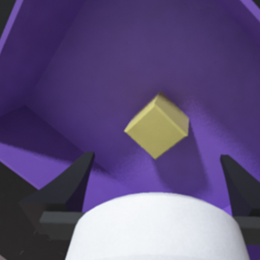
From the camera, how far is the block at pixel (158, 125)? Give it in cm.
13.7 cm
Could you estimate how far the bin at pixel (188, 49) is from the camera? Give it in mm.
138 mm
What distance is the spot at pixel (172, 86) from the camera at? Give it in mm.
153 mm
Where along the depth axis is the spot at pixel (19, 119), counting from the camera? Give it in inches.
7.4 in
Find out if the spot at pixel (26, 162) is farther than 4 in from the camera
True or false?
true
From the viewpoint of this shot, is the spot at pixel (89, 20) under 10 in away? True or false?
true
